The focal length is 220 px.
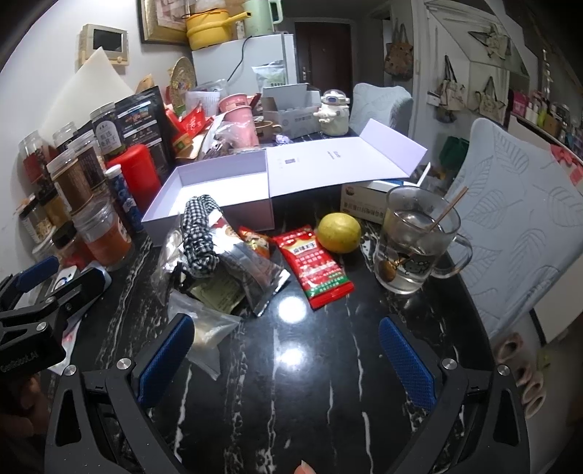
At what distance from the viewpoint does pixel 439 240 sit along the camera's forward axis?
175 mm

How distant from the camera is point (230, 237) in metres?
0.24

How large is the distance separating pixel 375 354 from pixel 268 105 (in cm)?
70.2

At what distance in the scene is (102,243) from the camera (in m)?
0.28

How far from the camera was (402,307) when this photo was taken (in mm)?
240

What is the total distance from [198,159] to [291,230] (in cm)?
33.8

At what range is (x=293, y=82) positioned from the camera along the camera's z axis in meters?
0.88

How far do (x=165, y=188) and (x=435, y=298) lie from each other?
51.5 cm

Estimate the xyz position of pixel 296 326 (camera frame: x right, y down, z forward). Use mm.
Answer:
(11, 86, 239)

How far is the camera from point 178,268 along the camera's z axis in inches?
9.84

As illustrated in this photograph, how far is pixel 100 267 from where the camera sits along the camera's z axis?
0.29m

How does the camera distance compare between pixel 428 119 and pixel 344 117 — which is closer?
pixel 344 117

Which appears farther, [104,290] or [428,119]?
[428,119]

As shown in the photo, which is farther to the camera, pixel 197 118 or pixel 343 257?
pixel 197 118

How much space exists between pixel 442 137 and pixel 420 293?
2.16 meters

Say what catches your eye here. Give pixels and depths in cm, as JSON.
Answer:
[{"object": "open lavender box", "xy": [215, 190], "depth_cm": 46.9}, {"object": "lemon", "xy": [339, 233], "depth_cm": 27.6}, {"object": "black-and-white checked cloth", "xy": [199, 233], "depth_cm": 21.2}, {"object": "stick", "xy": [448, 208], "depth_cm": 19.6}, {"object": "red snack packet", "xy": [313, 263], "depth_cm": 28.9}]

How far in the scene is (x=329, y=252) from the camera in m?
0.31

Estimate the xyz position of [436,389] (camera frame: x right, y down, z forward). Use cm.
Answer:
(5.1, 4.8, 5.2)
